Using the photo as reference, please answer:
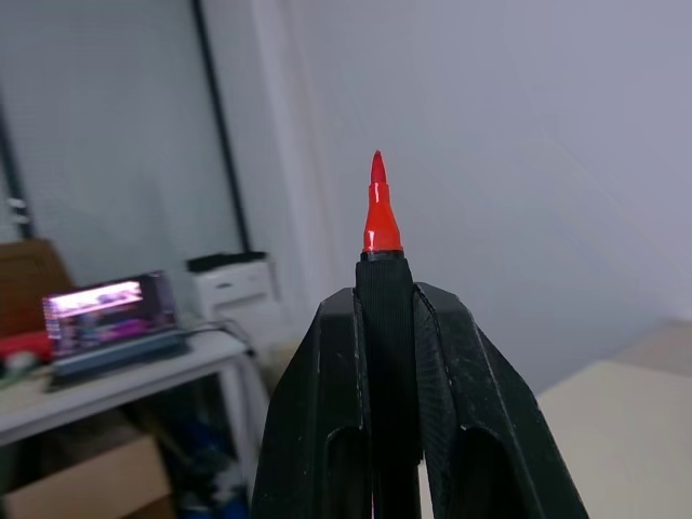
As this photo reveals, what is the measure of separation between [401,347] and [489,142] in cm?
83.2

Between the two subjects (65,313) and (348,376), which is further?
(65,313)

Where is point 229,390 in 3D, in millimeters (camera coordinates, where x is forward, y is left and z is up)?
(1024, 279, -314)

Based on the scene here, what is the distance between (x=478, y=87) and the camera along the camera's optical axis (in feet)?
2.70

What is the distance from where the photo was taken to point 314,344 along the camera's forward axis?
0.241 feet

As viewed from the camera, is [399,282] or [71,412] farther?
[71,412]

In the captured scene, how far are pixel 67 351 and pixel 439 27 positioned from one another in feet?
3.78

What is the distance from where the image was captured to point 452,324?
74mm

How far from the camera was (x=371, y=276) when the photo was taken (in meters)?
0.09

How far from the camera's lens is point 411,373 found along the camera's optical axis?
3.23 inches

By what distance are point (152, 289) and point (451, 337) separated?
1.25 meters

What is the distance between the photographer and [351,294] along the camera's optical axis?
0.09m

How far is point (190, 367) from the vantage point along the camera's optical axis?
3.153ft

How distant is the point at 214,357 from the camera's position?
1.00 m

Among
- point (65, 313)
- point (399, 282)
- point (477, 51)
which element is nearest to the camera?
point (399, 282)

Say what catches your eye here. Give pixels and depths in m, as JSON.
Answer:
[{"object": "red-orange marker", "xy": [378, 211], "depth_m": 0.103}]

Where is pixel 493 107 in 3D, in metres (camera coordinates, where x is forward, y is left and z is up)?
(0.811, -0.282, 0.293)

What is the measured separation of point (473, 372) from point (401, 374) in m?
0.02
